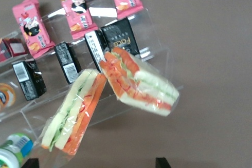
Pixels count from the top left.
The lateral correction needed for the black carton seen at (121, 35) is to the right.
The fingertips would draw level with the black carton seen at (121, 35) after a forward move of 8.8 inches.
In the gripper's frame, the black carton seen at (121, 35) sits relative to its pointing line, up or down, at 5.0 inches up.
